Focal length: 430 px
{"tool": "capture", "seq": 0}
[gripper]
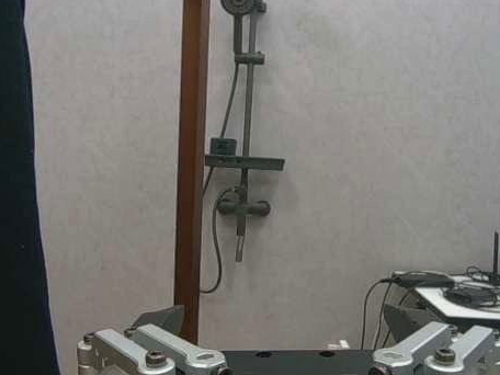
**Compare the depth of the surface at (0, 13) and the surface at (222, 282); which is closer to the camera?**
The surface at (0, 13).

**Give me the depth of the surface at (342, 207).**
About 163 cm.

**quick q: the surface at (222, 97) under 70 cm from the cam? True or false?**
False.

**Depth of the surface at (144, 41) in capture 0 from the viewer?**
About 165 cm.

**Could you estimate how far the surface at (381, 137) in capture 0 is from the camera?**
About 161 cm.

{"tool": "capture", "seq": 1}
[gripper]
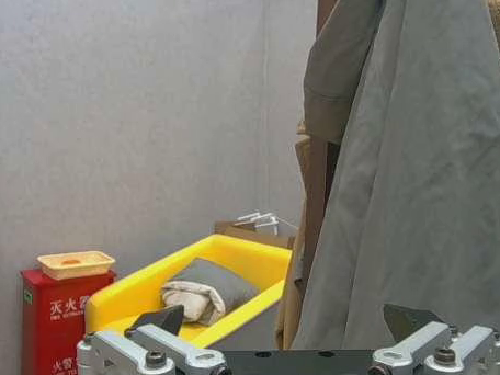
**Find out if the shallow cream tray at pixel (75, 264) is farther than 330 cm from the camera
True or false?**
False.

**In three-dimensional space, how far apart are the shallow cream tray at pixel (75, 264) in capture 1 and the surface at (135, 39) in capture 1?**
About 112 cm.

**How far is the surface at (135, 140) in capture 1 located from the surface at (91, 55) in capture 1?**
About 44 cm.

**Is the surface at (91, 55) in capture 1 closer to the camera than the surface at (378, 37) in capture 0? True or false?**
False.

